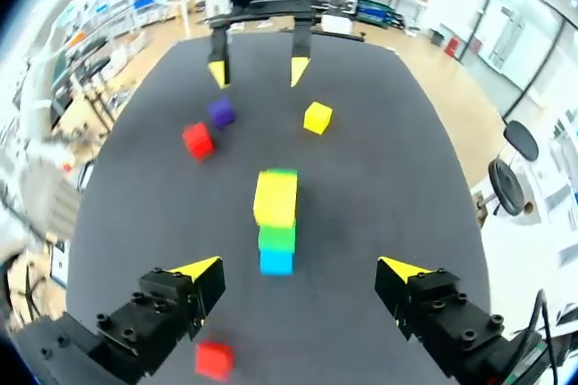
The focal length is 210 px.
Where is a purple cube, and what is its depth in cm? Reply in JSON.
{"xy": [222, 113], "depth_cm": 27.6}
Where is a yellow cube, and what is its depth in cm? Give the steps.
Position in the image: (317, 115)
Endpoints: (311, 130), (323, 104)
Size in the image = √((323 − 311)² + (130 − 104)²) = 29 px
Real size ≈ 4.2 cm
Distance from the camera = focal length × real size ÷ size in the image = 210 × 4.2 ÷ 29 = 30.4 cm
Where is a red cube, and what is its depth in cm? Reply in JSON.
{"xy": [199, 143], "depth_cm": 24.8}
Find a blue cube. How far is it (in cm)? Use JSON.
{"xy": [277, 263], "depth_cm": 19.0}
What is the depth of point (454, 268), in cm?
23.4
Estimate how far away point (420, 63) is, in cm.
229.8
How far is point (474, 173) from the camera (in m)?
1.42
